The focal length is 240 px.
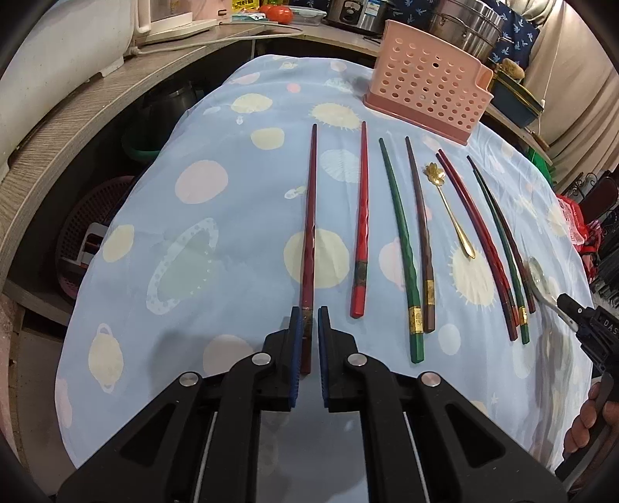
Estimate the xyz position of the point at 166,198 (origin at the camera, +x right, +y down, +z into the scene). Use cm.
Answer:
(-11.5, -4.3, 16.4)

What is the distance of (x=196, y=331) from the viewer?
0.404ft

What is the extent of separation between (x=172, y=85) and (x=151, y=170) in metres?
0.39

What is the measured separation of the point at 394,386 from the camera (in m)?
0.06

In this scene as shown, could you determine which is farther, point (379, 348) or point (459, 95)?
point (459, 95)

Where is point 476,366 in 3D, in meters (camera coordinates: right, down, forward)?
(0.133, 0.092, 0.139)

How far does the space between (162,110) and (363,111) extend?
423 mm

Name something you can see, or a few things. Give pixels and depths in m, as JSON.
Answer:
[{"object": "dark red chopstick", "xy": [309, 217], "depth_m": 0.177}]

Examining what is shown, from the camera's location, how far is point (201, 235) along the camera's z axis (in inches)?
6.06

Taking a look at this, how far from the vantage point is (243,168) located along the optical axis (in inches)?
7.53

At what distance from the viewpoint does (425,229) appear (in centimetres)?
19.0

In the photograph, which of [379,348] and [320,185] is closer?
[379,348]

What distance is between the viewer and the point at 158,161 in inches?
7.39

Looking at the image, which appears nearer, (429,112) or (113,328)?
(113,328)

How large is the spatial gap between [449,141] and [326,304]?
1.065 feet

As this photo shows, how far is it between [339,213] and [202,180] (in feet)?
0.39

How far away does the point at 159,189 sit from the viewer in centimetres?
16.8

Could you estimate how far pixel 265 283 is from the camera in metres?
0.15
